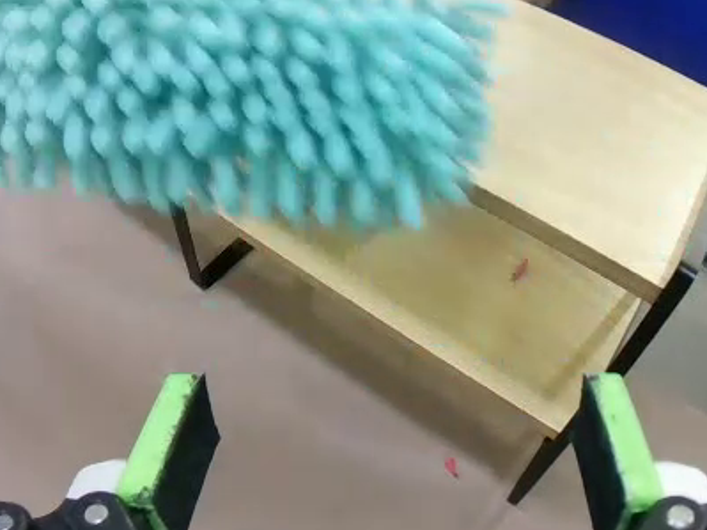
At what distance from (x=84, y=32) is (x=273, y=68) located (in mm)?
64

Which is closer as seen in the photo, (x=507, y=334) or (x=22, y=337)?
(x=507, y=334)

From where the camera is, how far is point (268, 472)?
1.888 feet

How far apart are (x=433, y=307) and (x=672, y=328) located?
1.418m

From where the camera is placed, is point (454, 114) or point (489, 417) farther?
point (489, 417)

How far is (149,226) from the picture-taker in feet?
2.455

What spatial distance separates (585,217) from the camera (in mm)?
322

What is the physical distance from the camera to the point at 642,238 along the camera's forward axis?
1.032 feet

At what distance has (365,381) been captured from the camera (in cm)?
63.5

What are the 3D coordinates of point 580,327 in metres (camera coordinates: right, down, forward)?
(0.180, 0.051, 0.487)

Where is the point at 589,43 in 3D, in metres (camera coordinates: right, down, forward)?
(0.168, -0.157, 0.419)

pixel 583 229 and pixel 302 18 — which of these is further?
pixel 583 229

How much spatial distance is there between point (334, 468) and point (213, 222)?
33.3 cm

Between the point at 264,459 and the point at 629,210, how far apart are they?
40.7 cm

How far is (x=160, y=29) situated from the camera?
0.608 feet

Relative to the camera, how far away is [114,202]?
2.523 ft

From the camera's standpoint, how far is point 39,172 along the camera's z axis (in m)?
0.207
